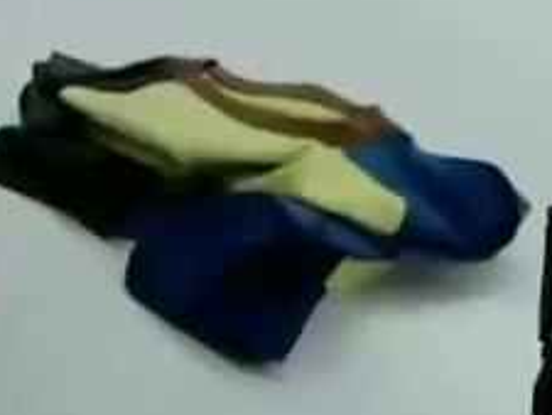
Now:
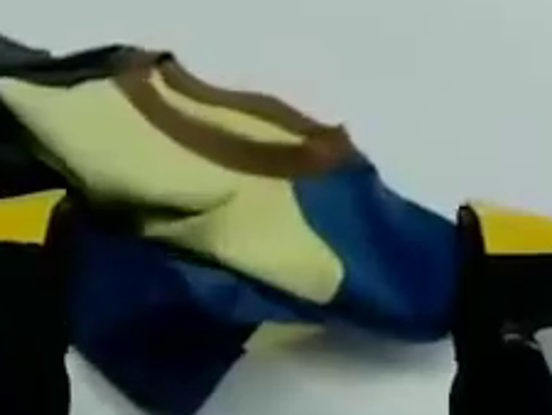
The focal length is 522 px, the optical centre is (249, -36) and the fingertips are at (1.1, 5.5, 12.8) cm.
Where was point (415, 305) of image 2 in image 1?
[467, 231]
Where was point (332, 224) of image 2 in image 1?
[385, 175]
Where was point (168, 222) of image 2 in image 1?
[253, 179]
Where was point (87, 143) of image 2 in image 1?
[168, 129]
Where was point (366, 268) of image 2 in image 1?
[423, 206]
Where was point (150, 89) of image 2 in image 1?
[209, 86]
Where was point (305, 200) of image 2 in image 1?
[357, 160]
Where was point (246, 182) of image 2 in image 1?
[312, 146]
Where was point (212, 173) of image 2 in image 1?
[281, 142]
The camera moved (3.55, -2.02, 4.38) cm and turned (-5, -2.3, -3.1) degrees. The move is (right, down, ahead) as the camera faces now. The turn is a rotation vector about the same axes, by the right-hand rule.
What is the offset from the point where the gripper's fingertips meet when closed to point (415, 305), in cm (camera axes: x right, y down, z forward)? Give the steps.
In image 1: (467, 231)
Lens distortion: too large to triangulate
Depth by eye ~ 15.6 cm
Right of the camera ~ 6.1 cm
Down from the camera ~ 12.6 cm
Offset = (right, down, depth) - fingertips = (6.1, 12.6, 15.6) - (1.1, 5.5, 12.8) = (5.0, 7.1, 2.8) cm
Is that point where the fingertips would close? no
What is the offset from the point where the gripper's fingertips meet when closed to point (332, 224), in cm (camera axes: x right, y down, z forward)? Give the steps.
In image 1: (385, 175)
Lens distortion: noticeable, but triangulation still works here
Corrected for the turn = (385, 175) rotated by (5, 2.3, 3.1) degrees = (393, 133)
Parallax in y = 133 - 224 = -91 px
Pixels from centre = 133 - (-36) = 169 px
Depth = (focal length * move down - pixels from centre * move ahead) / parallax = (522 * (-2.02) - 169 * 4.38) / (-91) = (-1054.44 - 740.22) / (-91) = -1794.66 / (-91) = 19.7 cm
Right of the camera ~ 3.4 cm
Down from the camera ~ 10.9 cm
Offset = (right, down, depth) - fingertips = (3.4, 10.9, 19.7) - (1.1, 5.5, 12.8) = (2.3, 5.4, 6.9) cm
Is that point where the fingertips would close? no
